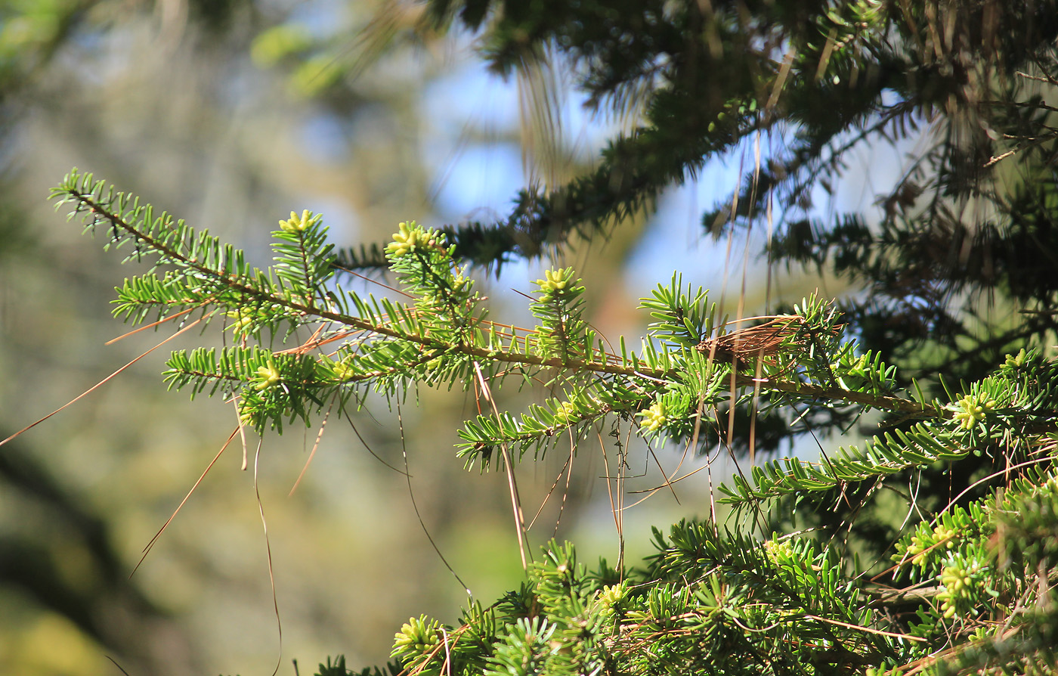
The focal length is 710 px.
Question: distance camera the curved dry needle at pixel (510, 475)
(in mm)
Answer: 366 millimeters

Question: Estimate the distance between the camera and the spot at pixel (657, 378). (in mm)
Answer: 386 millimeters

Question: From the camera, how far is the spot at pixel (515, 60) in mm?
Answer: 381 millimeters

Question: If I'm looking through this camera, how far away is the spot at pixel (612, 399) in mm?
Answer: 378 millimeters

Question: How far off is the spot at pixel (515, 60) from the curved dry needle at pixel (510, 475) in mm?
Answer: 221 millimeters

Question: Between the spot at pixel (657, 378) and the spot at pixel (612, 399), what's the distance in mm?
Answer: 29 millimeters

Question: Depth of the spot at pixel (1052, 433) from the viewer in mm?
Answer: 362 millimeters

